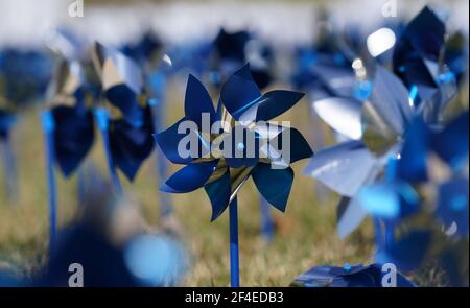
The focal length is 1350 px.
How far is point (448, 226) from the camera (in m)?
1.122
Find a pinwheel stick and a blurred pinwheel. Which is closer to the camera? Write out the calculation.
Pinwheel stick: at (50, 174), depth ≈ 144.2 cm
Blurred pinwheel: at (363, 136), depth ≈ 120.9 cm
Depths: 120.9 < 144.2
Answer: blurred pinwheel
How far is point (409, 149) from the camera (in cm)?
112.0
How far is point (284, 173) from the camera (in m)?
1.090
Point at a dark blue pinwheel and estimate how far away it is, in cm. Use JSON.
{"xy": [235, 159], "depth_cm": 107.1}
